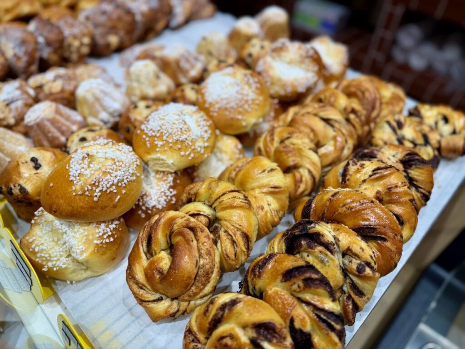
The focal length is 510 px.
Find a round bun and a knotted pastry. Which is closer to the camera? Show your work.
Round bun: pixel (74, 246), depth: about 49.5 cm
Knotted pastry: pixel (172, 266), depth: about 44.1 cm
Comparison: 44.1 < 49.5
Answer: knotted pastry
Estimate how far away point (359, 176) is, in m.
0.518
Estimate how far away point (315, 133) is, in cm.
58.6
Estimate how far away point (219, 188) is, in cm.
48.7
